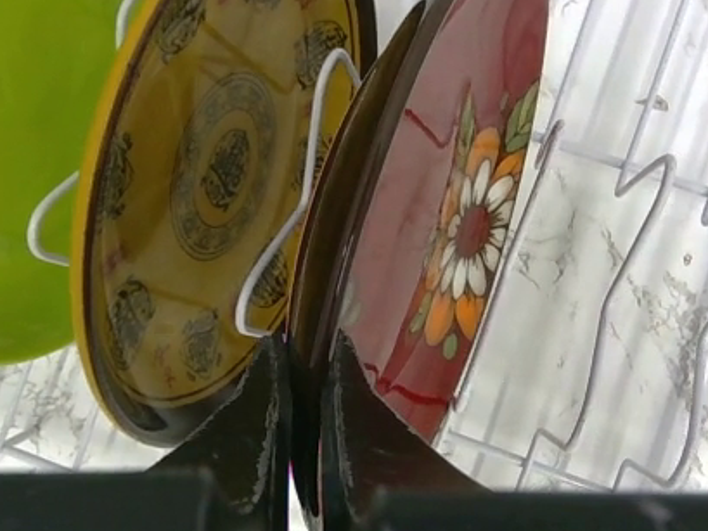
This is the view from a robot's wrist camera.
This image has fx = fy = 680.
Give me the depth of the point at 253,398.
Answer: about 0.105 metres
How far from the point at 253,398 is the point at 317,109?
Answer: about 0.128 metres
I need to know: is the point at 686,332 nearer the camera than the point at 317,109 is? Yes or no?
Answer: no
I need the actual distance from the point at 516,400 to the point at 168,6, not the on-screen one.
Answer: about 0.191 metres
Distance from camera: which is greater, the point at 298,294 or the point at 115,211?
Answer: the point at 115,211
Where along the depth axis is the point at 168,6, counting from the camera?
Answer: about 0.141 metres
